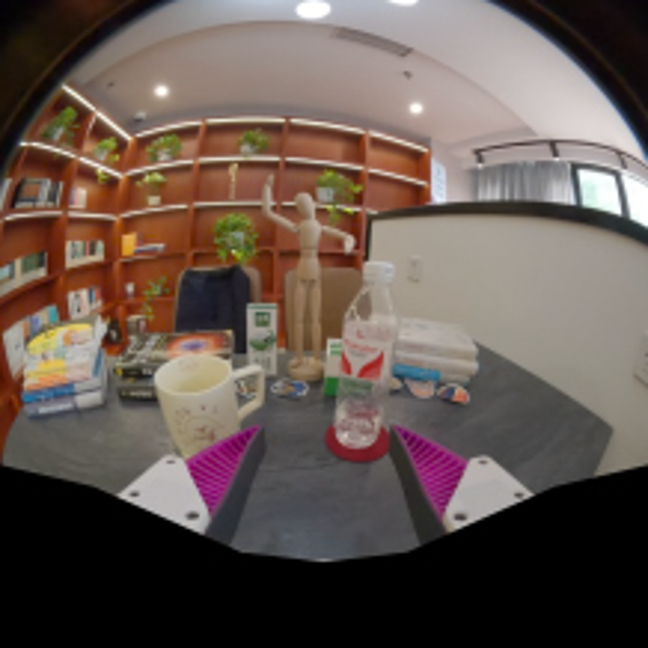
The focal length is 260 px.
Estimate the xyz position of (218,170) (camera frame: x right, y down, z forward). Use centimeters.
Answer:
(-98.7, -143.3, 197.3)

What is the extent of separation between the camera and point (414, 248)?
0.97 meters

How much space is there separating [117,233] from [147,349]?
2.29m

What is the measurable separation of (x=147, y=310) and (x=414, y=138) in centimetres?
333.8

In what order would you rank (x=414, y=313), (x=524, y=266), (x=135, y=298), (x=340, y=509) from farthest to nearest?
(x=135, y=298) > (x=414, y=313) > (x=524, y=266) > (x=340, y=509)

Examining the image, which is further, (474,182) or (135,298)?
(474,182)

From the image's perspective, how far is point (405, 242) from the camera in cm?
102.4

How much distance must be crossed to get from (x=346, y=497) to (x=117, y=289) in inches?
106.54

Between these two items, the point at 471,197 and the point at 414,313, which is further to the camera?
the point at 471,197

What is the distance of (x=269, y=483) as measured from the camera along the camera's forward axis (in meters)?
0.24

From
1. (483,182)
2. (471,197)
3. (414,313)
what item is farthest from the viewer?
(471,197)

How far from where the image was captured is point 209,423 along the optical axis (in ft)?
0.74

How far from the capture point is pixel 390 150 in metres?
2.29

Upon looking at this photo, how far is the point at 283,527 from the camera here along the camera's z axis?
7.28 inches

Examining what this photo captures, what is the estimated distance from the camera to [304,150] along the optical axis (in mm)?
2106

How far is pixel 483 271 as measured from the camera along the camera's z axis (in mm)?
648

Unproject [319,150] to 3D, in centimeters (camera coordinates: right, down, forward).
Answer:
(-4.6, -171.1, 214.2)

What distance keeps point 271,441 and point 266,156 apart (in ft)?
7.62

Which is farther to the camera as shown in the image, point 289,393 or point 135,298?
point 135,298

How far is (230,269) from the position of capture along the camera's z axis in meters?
0.97

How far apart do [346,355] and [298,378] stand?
0.702 feet

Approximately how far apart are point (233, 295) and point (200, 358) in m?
0.71

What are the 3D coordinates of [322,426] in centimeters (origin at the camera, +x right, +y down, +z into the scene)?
(-0.2, 14.4, 34.6)
